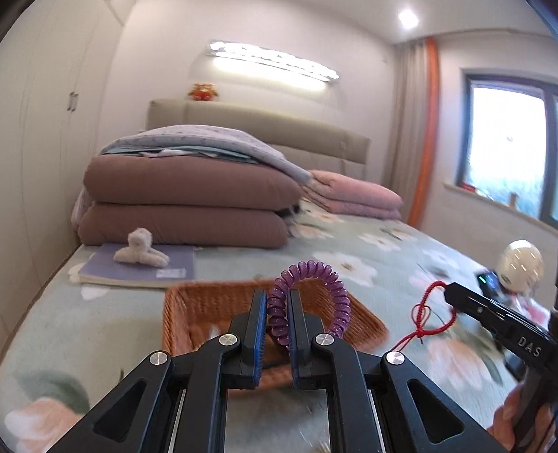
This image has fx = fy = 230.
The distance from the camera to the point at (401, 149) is 2027 millimeters.
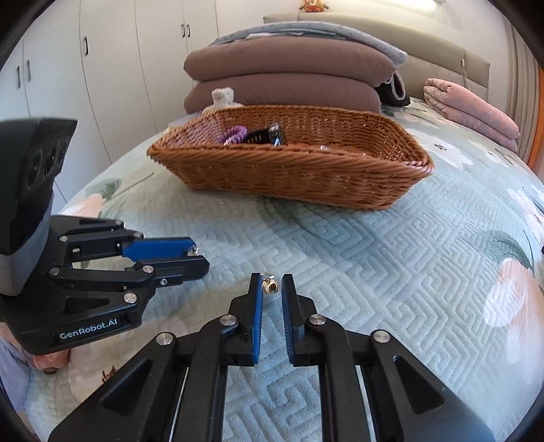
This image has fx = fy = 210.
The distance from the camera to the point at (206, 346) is 63 millimeters.
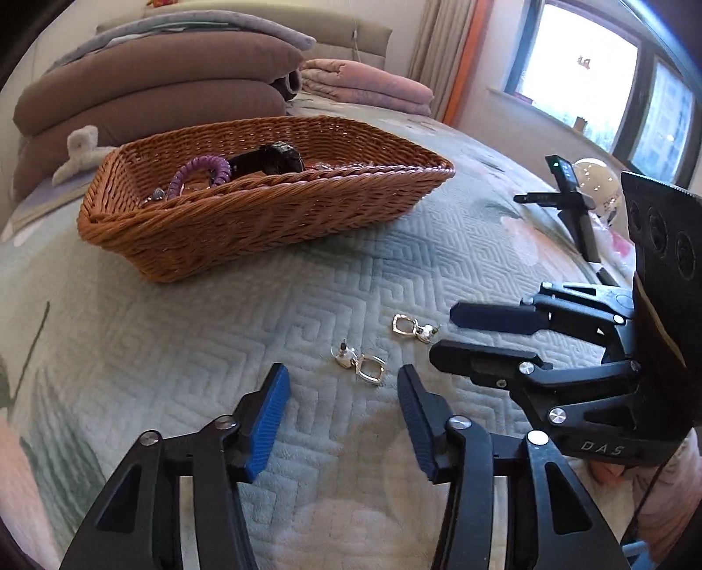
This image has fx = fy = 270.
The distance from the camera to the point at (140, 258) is 109 millimeters.
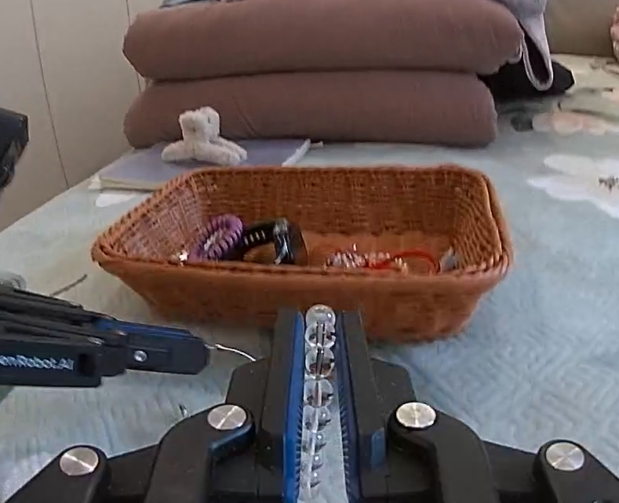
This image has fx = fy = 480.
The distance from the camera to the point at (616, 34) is 1176 millimeters.
